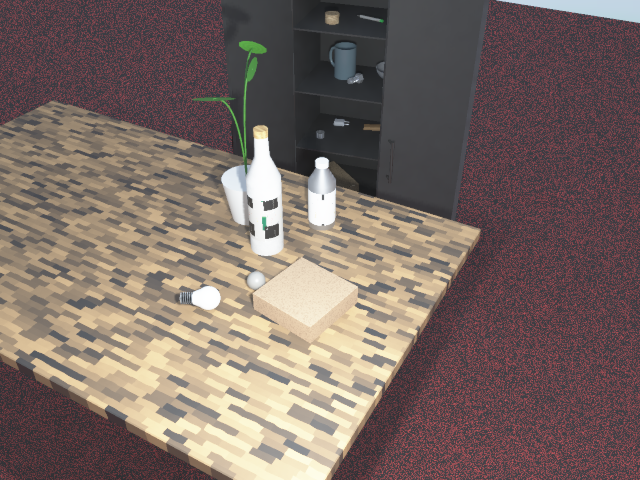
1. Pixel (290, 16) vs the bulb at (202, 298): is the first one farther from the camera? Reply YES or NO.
YES
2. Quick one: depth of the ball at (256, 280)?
~4.4 feet
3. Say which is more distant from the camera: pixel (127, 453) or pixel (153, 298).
pixel (127, 453)
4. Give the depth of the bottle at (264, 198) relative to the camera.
~4.5 feet
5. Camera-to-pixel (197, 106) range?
~12.2 feet
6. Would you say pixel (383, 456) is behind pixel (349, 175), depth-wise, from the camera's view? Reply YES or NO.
NO
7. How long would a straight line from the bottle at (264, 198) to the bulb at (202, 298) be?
~0.8 feet
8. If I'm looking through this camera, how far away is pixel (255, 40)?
~6.7 feet
